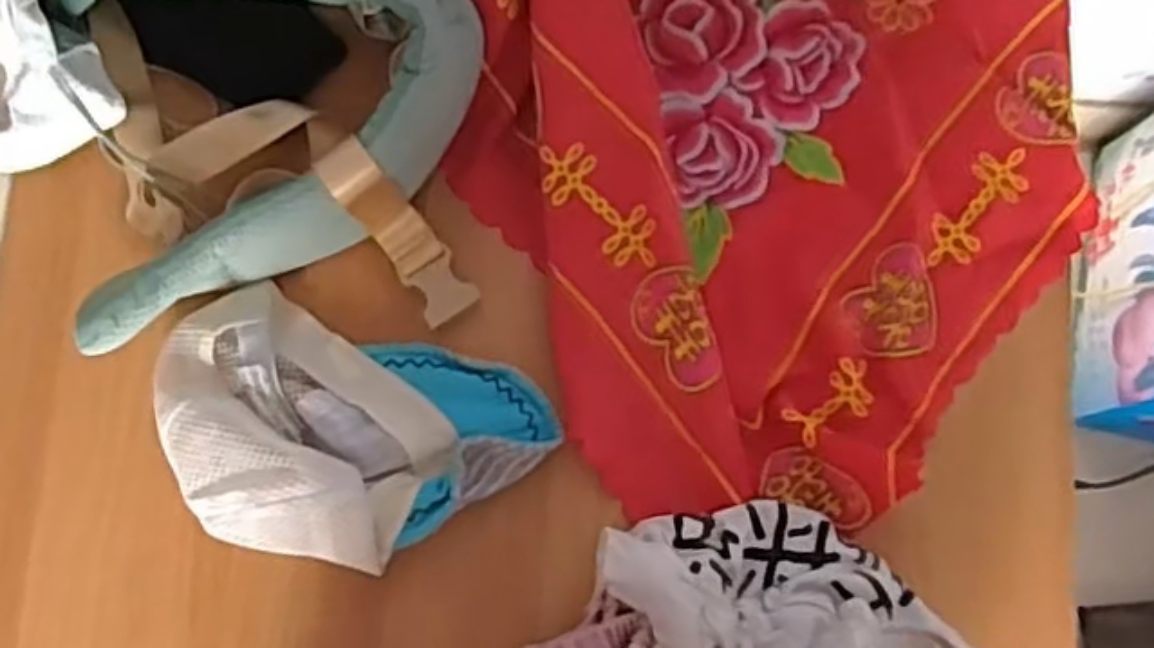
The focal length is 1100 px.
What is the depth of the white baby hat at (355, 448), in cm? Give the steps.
Edges: (166, 338), (539, 465)
Actual span: about 20.6 cm
Apparent span = sqrt((539 - 166)^2 + (465 - 338)^2) = 394 px
Distance = focal length * actual span / apparent span = 1100 * 20.6 / 394 = 57.5 cm
